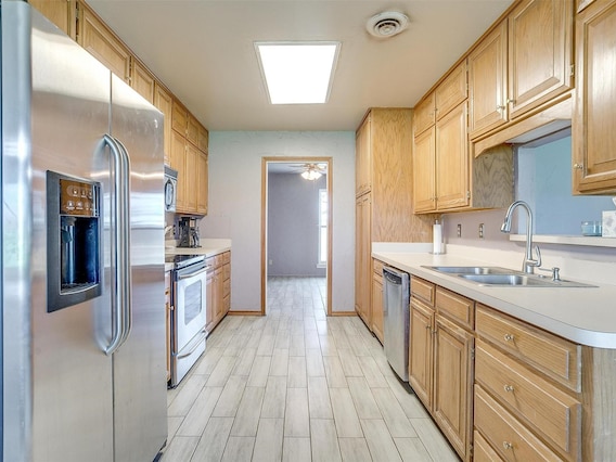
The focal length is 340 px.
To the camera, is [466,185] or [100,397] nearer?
[100,397]

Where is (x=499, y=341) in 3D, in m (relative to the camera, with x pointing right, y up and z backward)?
(0.73, -0.42, -1.29)

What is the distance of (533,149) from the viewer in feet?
7.31

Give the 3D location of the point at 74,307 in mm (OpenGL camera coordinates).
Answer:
(-710, -232, -1040)

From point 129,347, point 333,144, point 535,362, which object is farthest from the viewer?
point 333,144

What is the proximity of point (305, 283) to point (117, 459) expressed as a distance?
5.79 metres

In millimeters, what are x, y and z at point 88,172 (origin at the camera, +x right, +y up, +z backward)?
(-708, 187, -1103)

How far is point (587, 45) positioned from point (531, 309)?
1.09 m

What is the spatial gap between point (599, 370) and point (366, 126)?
3.33m

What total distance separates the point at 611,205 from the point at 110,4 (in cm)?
283

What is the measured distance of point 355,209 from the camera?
173 inches

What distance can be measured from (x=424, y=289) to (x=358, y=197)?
2.30 meters

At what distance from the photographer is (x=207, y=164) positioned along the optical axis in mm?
4446

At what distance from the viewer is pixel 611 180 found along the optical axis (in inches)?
47.5

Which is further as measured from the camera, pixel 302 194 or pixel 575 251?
pixel 302 194

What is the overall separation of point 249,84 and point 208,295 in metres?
2.05

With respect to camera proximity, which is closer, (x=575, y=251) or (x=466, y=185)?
(x=575, y=251)

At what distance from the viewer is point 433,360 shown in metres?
1.94

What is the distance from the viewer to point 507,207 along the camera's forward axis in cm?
239

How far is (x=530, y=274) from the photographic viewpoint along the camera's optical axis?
193 cm

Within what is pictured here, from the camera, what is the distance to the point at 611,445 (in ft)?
2.92

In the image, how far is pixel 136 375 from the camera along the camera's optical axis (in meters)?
1.42

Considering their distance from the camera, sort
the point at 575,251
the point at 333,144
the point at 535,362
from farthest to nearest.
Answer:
the point at 333,144
the point at 575,251
the point at 535,362
